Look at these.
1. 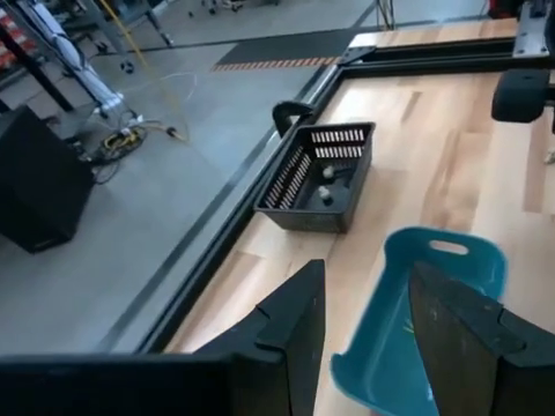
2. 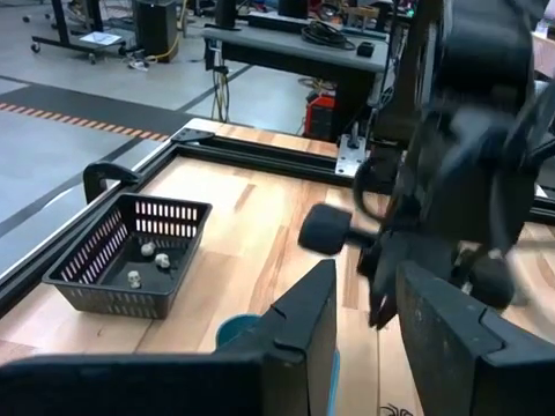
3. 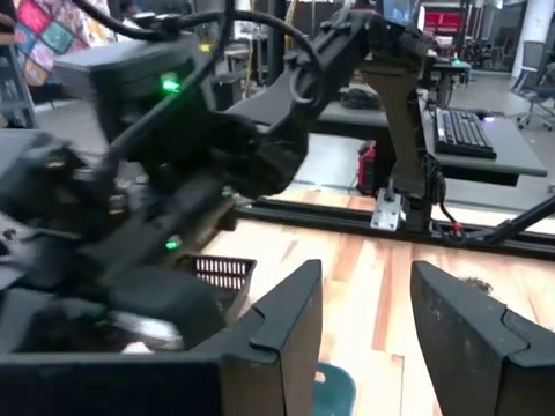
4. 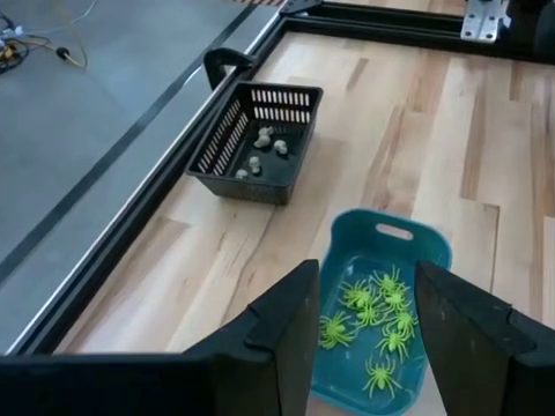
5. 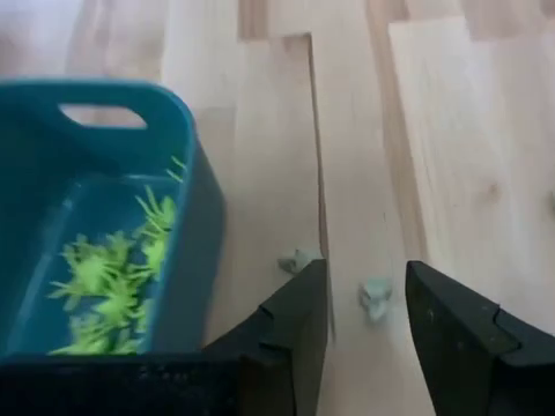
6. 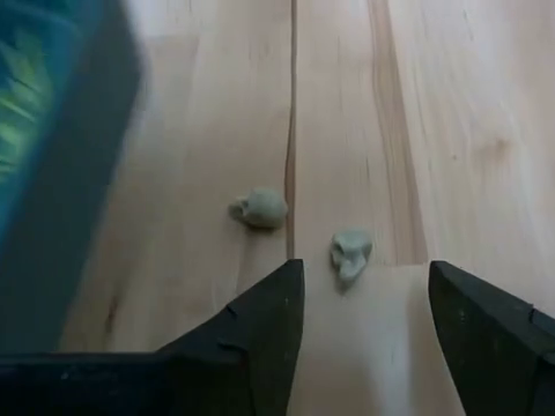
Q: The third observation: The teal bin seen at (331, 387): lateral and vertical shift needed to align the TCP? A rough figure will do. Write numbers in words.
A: left one centimetre; down twenty-four centimetres
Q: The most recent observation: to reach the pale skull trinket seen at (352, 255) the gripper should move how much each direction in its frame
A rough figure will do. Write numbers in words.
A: left zero centimetres; up zero centimetres; forward one centimetre
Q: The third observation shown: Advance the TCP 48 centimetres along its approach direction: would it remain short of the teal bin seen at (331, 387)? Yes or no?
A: no
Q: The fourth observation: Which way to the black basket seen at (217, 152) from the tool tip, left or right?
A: left
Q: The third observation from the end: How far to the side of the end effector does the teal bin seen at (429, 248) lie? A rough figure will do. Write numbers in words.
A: right seven centimetres
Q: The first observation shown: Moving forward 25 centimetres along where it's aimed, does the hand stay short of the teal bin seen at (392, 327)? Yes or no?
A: no
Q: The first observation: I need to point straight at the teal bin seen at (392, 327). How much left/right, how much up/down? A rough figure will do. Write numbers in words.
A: right four centimetres; down sixteen centimetres
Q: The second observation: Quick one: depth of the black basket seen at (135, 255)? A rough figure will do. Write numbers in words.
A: forty-three centimetres
